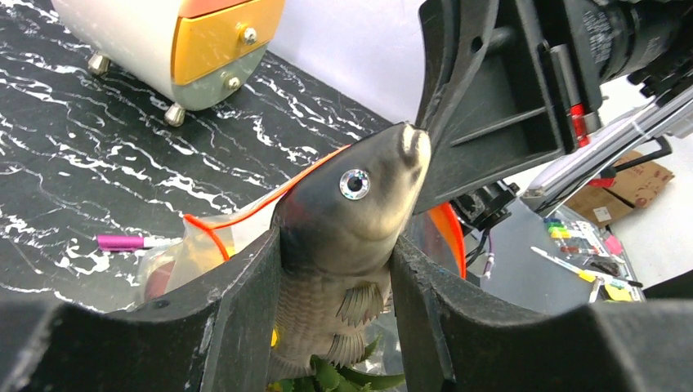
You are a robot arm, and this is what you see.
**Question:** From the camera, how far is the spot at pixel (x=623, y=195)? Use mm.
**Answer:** 2476 millimetres

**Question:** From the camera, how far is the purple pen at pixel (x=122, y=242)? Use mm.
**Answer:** 354 millimetres

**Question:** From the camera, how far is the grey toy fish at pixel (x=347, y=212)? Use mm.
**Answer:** 119 millimetres

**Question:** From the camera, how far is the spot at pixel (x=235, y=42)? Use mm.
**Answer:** 449 millimetres

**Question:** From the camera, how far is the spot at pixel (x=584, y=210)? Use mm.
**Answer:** 2655 millimetres

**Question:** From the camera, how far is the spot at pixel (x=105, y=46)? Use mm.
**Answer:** 413 millimetres

